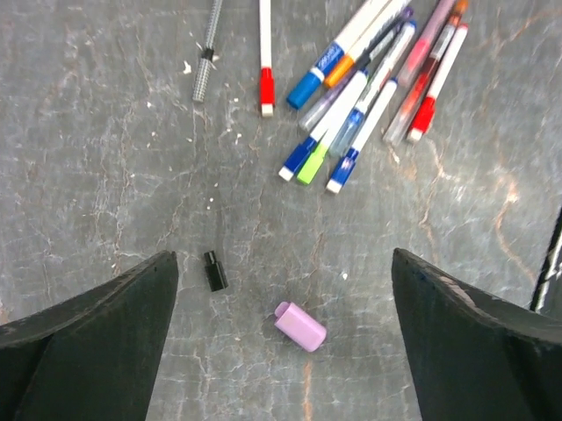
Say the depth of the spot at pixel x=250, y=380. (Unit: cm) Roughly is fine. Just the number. 32
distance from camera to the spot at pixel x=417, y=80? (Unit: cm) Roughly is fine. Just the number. 33
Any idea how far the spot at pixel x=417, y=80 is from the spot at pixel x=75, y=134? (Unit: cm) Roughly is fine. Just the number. 30
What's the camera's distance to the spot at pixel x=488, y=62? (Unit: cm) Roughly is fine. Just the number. 33
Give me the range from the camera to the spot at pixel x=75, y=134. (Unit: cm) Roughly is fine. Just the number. 33
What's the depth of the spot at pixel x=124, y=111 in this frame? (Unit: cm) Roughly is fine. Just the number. 33
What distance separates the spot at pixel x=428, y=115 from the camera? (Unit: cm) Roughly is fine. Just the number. 32
